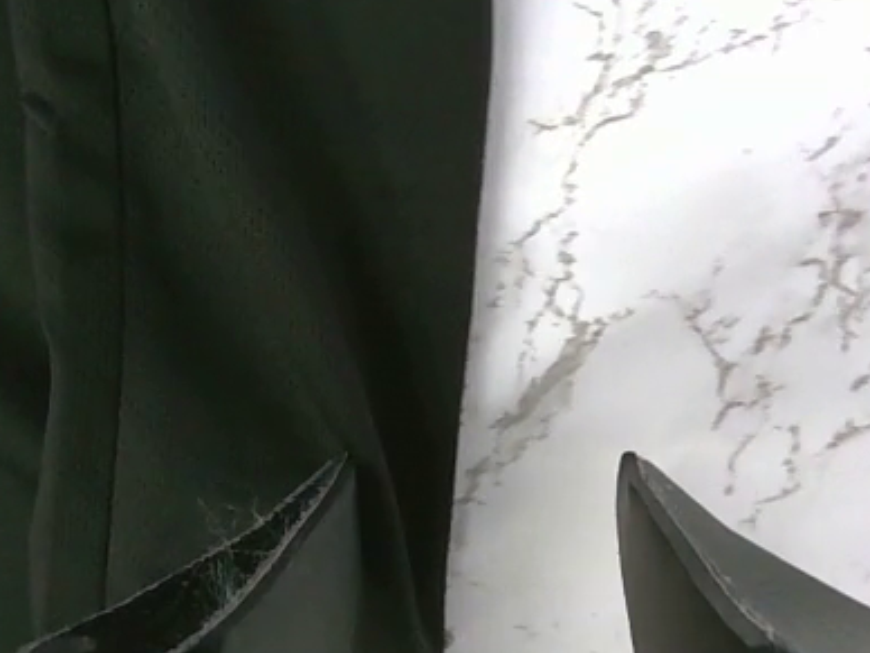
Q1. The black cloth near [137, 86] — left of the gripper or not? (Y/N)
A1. Y

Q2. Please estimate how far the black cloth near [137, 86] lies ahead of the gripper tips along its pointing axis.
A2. 43mm

